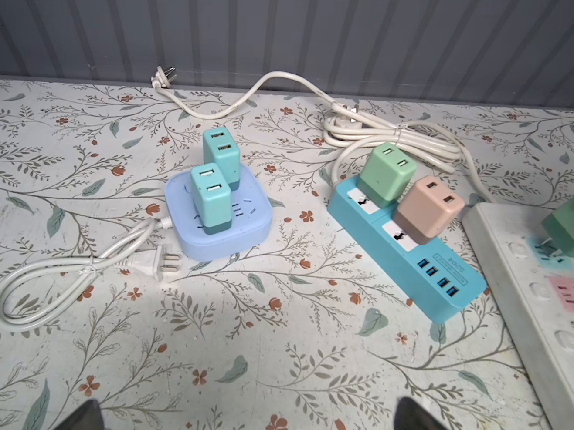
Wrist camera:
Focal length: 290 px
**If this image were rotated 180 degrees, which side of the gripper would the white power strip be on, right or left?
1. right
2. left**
2. left

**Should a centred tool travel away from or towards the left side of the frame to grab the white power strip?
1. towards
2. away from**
2. away from

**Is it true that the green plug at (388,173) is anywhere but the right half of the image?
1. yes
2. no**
2. no

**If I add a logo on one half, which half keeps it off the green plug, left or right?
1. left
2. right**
1. left

